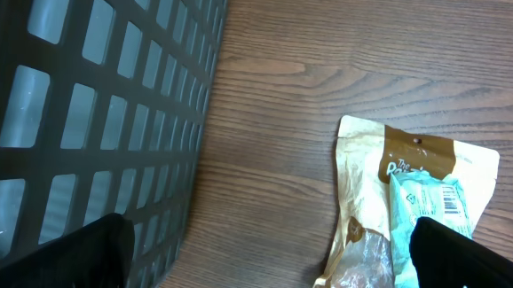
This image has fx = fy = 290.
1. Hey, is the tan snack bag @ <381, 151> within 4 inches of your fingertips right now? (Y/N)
N
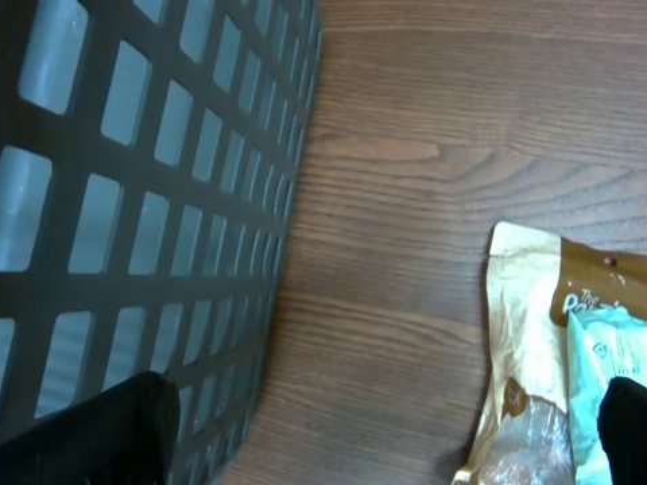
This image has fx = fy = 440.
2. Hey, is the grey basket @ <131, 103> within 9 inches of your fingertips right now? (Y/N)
Y
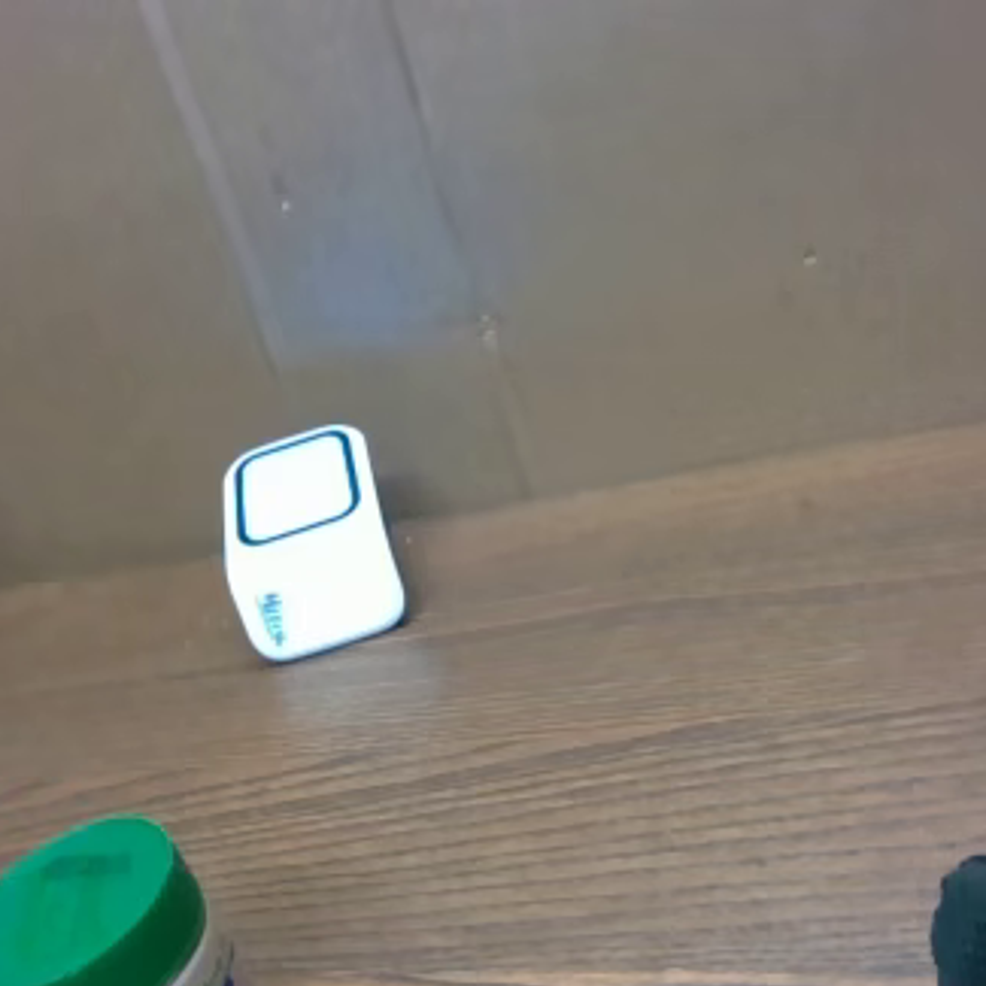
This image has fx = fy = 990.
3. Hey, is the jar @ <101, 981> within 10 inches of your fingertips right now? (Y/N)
Y
